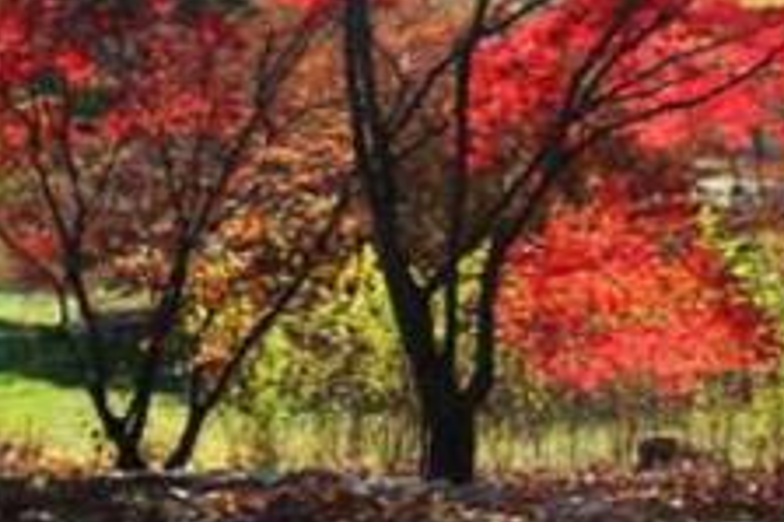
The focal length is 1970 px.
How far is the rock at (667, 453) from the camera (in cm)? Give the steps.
Opposite edges: (635, 460), (700, 454)
True span ≈ 40.1 cm
Apparent span = √((700 - 635)² + (460 - 454)²) = 65 px
Depth = focal length × true span / apparent span = 1970 × 40.1 / 65 = 1215.3 cm
